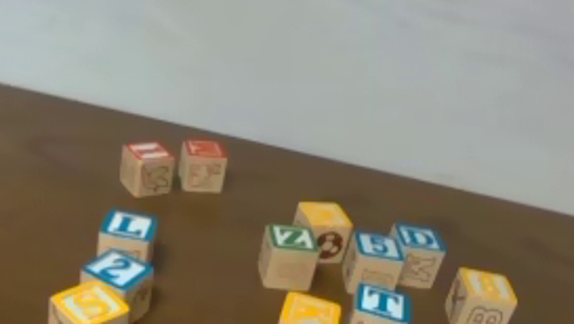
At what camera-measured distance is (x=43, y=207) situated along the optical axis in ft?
1.474

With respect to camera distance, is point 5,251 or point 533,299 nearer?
point 5,251

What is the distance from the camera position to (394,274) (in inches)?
17.01

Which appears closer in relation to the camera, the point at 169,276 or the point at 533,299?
the point at 169,276

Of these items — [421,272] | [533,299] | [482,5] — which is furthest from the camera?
[482,5]

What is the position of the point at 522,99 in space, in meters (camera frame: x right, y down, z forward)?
(0.192, -0.049, 0.599)

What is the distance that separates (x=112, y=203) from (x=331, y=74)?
229 mm

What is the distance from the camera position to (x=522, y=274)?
518 millimetres

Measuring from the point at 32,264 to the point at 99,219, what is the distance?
0.070 metres

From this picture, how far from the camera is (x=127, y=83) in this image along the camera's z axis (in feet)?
2.041

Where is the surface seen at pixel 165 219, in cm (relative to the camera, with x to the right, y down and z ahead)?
(-8.6, 4.1, 47.2)

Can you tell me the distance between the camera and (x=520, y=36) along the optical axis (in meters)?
0.579

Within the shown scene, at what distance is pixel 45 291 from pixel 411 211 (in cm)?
31.1

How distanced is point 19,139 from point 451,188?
37.5 cm

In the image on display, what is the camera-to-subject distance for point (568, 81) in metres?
0.590

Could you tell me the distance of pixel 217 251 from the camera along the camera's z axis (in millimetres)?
450

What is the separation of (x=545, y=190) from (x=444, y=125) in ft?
0.356

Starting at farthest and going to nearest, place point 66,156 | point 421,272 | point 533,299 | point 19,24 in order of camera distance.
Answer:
1. point 19,24
2. point 66,156
3. point 533,299
4. point 421,272

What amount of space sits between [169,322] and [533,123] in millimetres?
377

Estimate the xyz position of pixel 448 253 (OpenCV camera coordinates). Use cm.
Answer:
(11.9, 6.9, 52.2)

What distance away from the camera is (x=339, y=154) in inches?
24.91

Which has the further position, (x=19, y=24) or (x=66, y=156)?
(x=19, y=24)

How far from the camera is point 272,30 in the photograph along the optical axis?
1.946 feet
